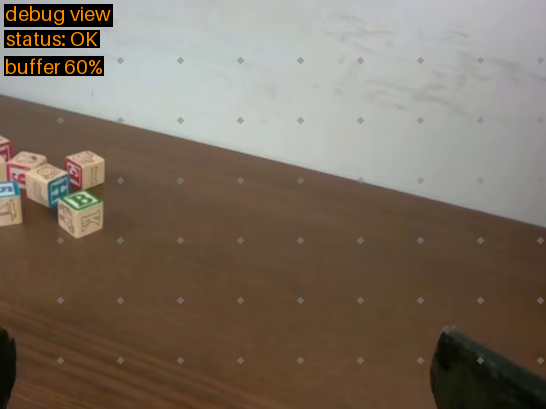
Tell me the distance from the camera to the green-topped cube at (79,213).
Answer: That's 0.378 meters.
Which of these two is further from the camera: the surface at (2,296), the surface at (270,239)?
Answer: The surface at (270,239), it's more distant.
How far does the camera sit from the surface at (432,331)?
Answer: It's roughly 0.392 meters from the lens.
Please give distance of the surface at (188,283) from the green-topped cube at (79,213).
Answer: Just about 0.118 meters.
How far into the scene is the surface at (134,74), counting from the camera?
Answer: About 0.609 meters from the camera.
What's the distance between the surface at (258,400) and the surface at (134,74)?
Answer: roughly 0.489 meters
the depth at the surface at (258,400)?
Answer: Depth: 0.290 meters.
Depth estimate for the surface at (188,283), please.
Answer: Looks like 0.370 meters.
